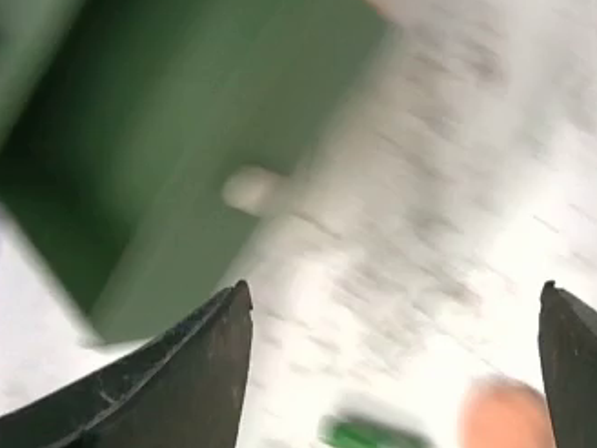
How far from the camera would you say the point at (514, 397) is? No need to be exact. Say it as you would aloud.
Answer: Thirty-nine centimetres
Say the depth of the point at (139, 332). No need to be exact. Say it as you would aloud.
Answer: Thirty-five centimetres
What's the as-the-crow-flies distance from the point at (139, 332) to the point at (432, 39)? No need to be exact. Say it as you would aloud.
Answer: Twenty-five centimetres
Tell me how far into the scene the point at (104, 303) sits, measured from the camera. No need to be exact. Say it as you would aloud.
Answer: Thirty-four centimetres
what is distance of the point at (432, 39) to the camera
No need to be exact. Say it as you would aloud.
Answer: Forty-five centimetres
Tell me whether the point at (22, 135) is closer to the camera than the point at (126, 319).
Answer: Nope
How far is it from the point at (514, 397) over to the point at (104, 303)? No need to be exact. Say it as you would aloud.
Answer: Twenty-two centimetres
